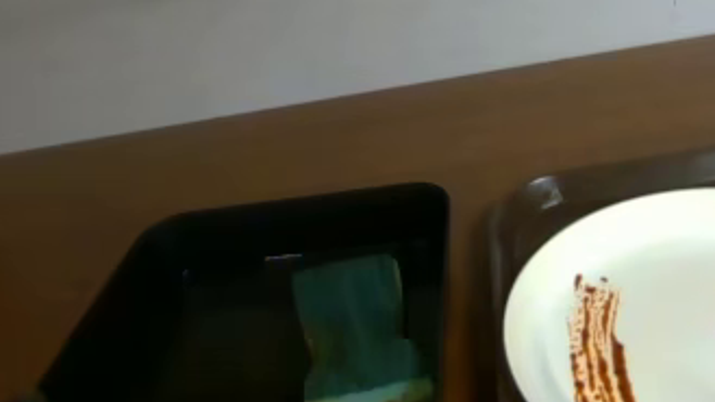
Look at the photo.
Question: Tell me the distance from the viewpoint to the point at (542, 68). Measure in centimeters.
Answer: 58.8 cm

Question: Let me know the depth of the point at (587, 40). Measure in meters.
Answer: 0.583 m

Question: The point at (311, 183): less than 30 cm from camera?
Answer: no

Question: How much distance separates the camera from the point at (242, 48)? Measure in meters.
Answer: 0.628 m

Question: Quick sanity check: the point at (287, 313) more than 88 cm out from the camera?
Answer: no

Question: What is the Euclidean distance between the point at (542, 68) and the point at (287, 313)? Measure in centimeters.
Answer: 32.9 cm

